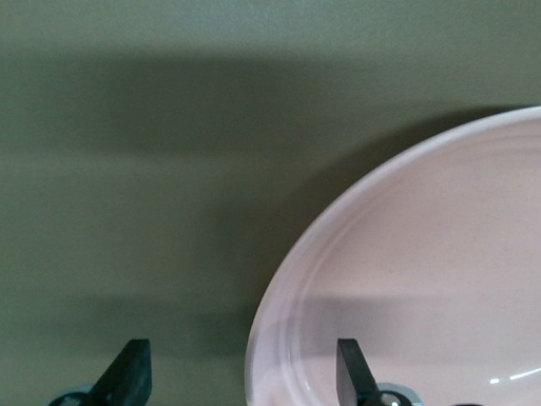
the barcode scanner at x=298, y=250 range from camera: Not found
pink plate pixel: x=455, y=291
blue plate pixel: Blue plate not visible
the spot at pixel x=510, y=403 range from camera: 19.0 cm
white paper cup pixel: Can't see any white paper cup
